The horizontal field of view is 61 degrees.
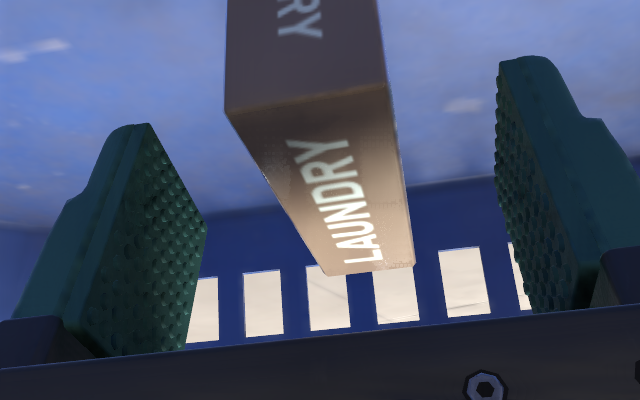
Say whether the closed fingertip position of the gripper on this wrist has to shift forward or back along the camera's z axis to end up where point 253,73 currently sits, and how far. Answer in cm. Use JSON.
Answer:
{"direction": "back", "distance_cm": 3.2}

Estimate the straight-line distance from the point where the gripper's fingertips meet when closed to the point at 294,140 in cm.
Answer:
2.6

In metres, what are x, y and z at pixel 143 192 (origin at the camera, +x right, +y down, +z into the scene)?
(-0.037, -0.002, 0.116)

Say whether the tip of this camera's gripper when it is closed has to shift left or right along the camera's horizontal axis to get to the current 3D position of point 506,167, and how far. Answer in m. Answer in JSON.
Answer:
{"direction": "right", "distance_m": 0.037}

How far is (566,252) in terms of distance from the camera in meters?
0.081

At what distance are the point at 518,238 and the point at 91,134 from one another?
183 millimetres

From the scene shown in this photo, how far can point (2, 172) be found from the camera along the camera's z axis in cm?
25.3

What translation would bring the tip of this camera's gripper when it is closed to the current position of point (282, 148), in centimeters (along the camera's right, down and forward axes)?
(-1.0, 0.0, -2.3)

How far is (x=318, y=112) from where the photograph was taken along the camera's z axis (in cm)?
9.8

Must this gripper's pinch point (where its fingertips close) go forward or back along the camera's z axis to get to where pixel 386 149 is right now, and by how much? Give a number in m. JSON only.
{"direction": "back", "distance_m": 0.020}

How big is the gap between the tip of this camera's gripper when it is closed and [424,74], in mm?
92

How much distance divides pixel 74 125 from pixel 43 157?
0.032 m

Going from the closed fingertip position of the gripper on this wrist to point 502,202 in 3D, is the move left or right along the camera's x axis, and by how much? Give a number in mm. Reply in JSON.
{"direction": "right", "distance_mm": 41}

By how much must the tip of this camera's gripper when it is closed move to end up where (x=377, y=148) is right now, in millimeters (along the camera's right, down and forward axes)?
(9, 0, -21)

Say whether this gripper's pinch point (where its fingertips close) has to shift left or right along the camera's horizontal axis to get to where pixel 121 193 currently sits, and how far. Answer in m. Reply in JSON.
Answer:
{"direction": "left", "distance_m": 0.042}

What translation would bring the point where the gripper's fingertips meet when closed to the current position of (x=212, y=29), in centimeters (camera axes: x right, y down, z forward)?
(-3.8, -4.6, 4.9)

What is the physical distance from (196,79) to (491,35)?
10.6 centimetres

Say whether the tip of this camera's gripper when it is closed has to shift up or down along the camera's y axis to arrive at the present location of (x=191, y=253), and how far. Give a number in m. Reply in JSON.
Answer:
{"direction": "down", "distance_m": 0.024}

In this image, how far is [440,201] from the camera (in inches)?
11.12

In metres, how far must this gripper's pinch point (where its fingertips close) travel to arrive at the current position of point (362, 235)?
0.029
